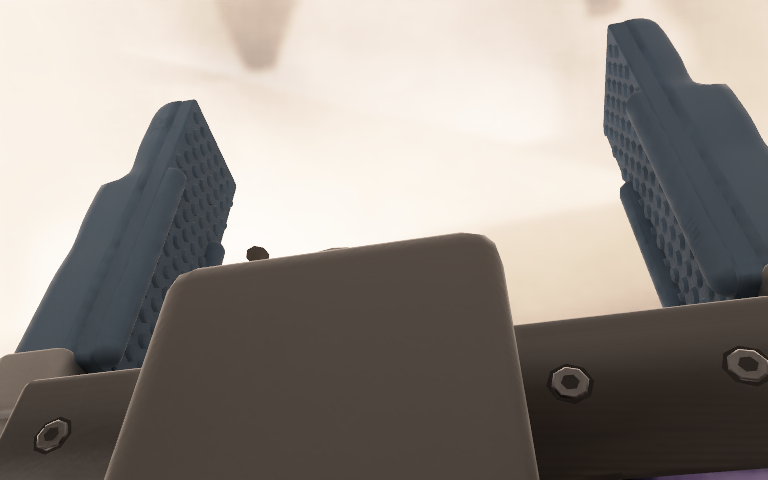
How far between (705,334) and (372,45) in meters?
0.12

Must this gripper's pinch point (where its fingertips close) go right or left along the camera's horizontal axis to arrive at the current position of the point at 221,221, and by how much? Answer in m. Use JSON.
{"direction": "left", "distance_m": 0.044}

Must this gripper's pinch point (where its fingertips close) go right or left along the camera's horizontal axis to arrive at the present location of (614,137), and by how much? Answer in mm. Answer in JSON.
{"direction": "right", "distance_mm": 47}

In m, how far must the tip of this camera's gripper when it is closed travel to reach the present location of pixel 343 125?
0.03

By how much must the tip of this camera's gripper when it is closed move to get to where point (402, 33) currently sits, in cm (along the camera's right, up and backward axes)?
(0.0, 2.2, -1.0)

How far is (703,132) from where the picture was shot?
0.11 meters

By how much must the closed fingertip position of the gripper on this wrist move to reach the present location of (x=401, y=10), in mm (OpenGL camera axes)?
(0, 27, -5)

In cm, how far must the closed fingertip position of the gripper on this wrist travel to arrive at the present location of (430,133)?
3.3

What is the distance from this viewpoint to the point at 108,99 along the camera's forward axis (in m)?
0.18

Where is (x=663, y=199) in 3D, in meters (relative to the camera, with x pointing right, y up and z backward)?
(0.050, 0.007, -0.115)

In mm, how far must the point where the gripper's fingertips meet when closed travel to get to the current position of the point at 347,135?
36

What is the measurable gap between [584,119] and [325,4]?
0.08m

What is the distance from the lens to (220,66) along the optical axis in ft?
0.56

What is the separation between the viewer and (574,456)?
62mm

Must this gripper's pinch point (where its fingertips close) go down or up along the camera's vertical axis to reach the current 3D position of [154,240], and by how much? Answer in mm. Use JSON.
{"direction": "down", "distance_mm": 31}

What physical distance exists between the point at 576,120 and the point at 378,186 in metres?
0.06

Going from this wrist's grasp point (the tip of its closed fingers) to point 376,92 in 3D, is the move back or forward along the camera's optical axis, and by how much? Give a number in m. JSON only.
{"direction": "forward", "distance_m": 0.022}

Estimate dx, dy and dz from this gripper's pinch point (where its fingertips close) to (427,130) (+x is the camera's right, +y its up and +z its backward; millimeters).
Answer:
(8, 1, -31)

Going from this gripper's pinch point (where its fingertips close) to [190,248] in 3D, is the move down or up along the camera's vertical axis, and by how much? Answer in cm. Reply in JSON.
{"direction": "down", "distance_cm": 3.3}

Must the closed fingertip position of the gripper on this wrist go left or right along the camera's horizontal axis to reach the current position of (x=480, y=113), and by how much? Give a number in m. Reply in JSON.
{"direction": "right", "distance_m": 0.023}
